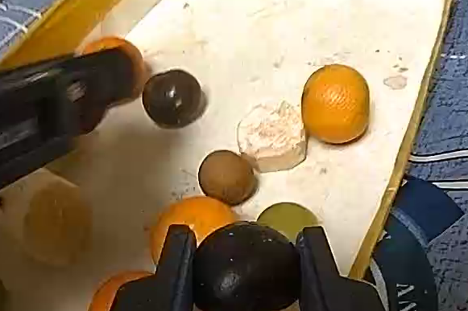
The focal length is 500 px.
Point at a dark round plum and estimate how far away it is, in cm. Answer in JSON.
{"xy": [246, 275], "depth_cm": 10.8}
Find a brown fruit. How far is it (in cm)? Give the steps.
Position in the image: (225, 177)
Endpoints: (201, 165), (257, 189)
Span in pixels = √((257 − 201)² + (189 − 165)²) = 61 px
Actual span ≈ 2.3 cm
Distance = focal length × actual span / span in pixels = 500 × 2.3 / 61 = 18.9 cm
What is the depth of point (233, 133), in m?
0.226
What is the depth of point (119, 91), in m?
0.170
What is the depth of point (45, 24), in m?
0.245
